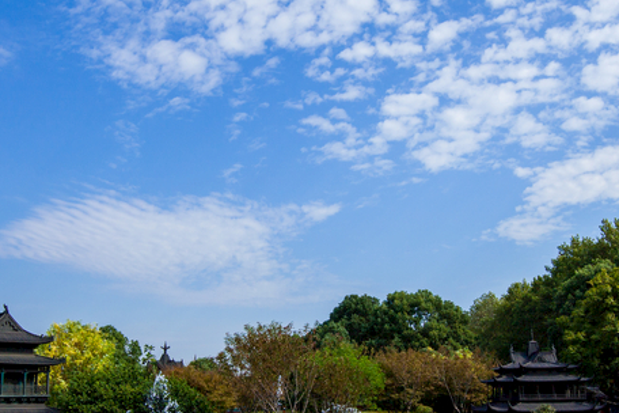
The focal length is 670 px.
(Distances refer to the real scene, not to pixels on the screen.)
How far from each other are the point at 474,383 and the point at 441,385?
174 cm

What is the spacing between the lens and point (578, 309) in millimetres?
44747

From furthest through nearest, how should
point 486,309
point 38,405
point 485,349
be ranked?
point 486,309
point 485,349
point 38,405

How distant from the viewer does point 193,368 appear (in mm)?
30647

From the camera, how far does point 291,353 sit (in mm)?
24724

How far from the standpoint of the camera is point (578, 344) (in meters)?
44.4

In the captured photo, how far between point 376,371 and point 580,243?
34.6 m

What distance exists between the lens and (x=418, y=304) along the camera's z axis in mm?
57997

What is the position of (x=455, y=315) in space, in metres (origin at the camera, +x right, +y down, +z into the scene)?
(12.95, 9.86, 58.98)

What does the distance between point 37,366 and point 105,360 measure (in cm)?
870

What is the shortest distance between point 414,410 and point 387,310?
2456 cm

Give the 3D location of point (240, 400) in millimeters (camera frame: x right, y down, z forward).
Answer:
(-2582, 7379, 24912)

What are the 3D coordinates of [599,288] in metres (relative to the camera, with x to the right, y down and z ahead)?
(19.15, 5.56, 44.06)

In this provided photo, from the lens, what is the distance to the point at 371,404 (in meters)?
30.5

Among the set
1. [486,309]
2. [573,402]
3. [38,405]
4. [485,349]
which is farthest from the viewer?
[486,309]

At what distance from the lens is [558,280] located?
190 feet

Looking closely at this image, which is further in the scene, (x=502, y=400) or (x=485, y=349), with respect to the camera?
(x=485, y=349)

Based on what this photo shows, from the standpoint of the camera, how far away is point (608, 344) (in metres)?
42.6

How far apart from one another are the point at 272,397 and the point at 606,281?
29189mm

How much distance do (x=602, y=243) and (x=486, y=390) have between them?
2757cm

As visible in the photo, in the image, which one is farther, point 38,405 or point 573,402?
point 573,402

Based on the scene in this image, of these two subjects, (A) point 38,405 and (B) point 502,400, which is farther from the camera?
(B) point 502,400

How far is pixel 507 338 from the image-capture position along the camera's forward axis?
61325 mm
